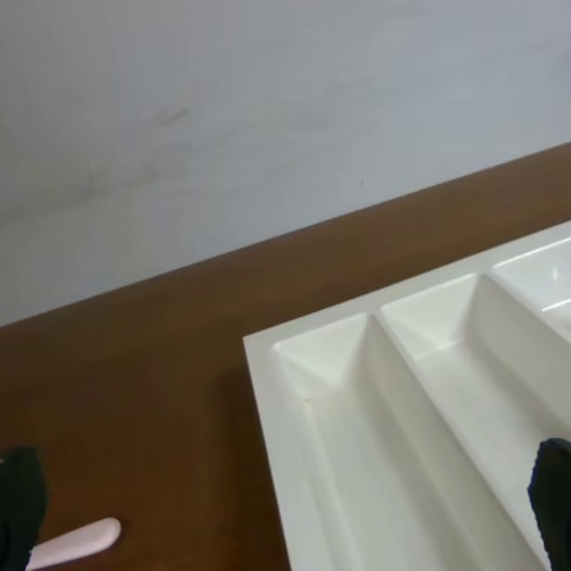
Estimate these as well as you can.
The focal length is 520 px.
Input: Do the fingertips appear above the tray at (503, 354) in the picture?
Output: no
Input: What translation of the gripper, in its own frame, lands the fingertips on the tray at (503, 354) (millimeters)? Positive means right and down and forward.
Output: [144, 123, 224]
